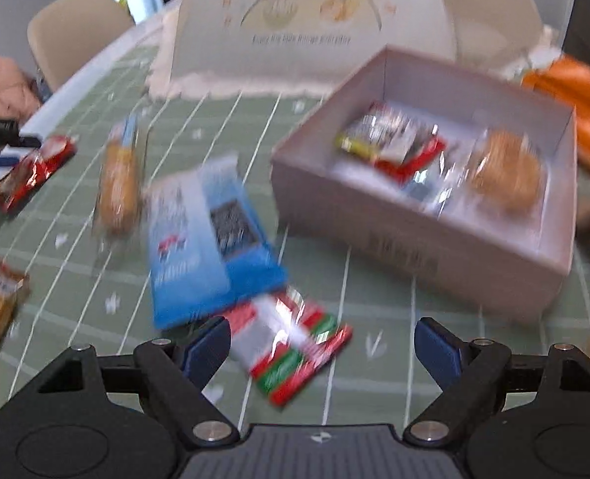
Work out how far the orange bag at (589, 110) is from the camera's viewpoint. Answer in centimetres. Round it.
26 centimetres, roughly.
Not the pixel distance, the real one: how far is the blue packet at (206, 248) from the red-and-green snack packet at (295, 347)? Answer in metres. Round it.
I'd say 0.09 metres.
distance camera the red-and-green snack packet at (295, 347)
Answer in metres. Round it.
Approximately 0.21 metres.
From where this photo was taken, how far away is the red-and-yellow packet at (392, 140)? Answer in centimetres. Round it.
Approximately 29 centimetres.
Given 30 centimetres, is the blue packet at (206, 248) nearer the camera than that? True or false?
true
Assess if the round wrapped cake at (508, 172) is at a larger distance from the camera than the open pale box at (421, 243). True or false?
true
